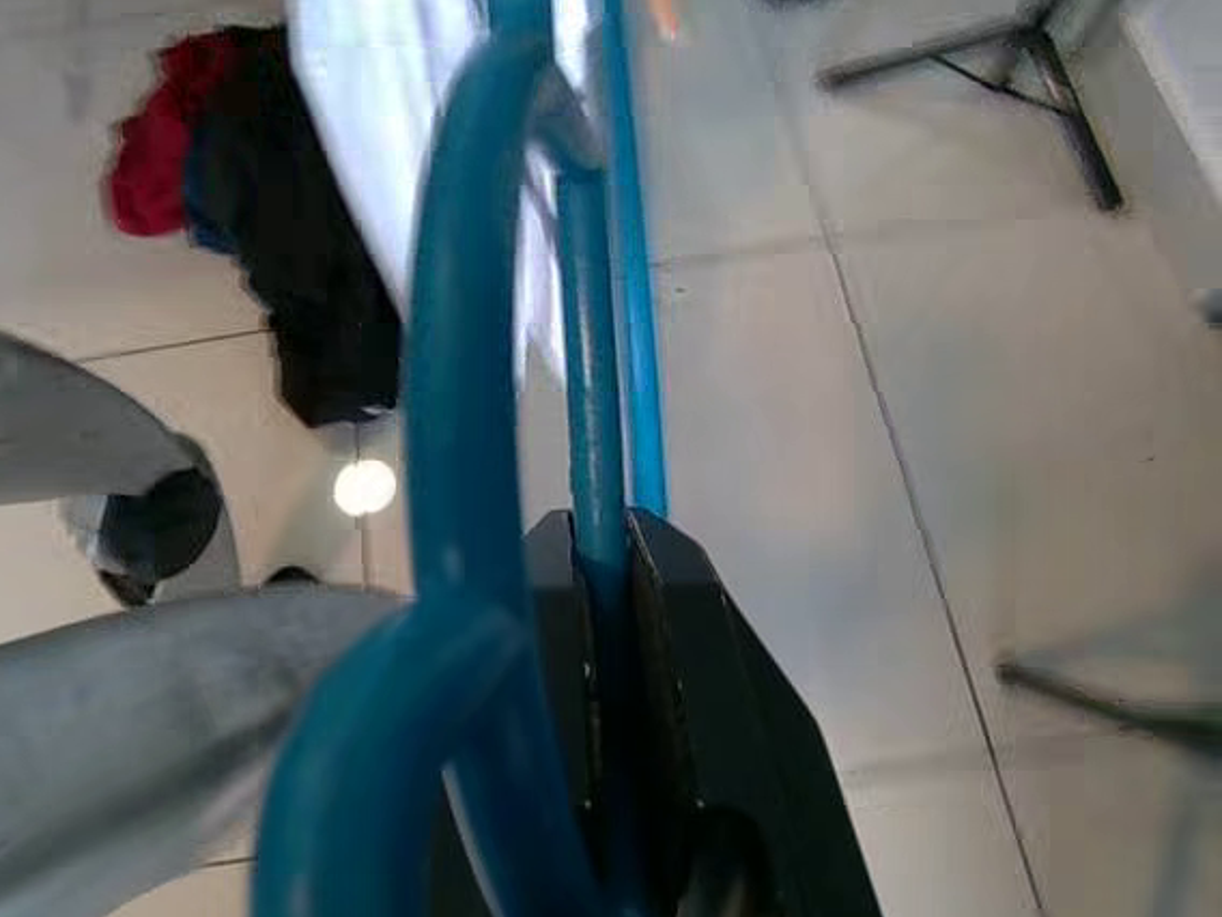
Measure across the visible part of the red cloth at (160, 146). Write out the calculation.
Real size ≈ 25.0 cm
Edges: (133, 232), (196, 36)
Apparent size = √((196 - 133)² + (232 - 36)²) = 206 px
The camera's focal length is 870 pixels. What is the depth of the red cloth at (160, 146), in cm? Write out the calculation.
Distance from the camera = focal length × real size / apparent size = 870 × 25.0 / 206 = 105.6 cm
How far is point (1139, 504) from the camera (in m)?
0.833
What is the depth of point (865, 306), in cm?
94.0
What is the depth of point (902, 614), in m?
0.821
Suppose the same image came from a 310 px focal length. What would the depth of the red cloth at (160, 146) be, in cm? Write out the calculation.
Distance from the camera = focal length × real size / apparent size = 310 × 25.0 / 206 = 37.6 cm
